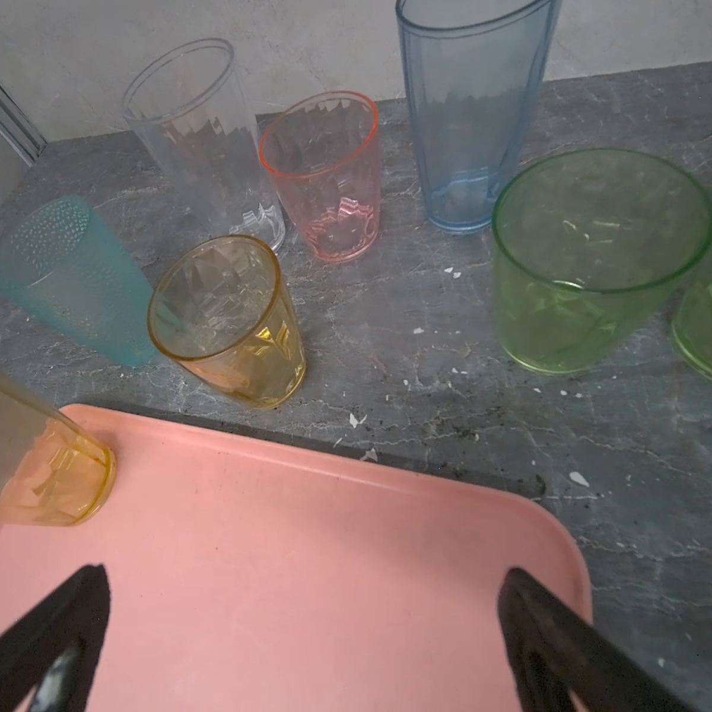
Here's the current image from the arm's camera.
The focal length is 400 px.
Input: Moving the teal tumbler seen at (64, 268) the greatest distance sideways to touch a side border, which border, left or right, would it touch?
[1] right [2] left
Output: [1] right
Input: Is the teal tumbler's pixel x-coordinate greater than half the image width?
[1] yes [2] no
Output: [2] no
